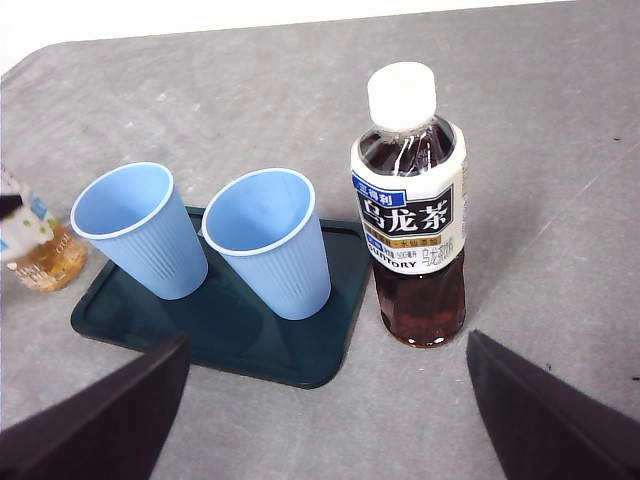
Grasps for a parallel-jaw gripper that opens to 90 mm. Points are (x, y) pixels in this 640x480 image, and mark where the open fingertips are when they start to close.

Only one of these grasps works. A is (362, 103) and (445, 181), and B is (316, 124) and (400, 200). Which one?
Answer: A

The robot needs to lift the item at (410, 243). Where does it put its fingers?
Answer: [[348, 149], [466, 115]]

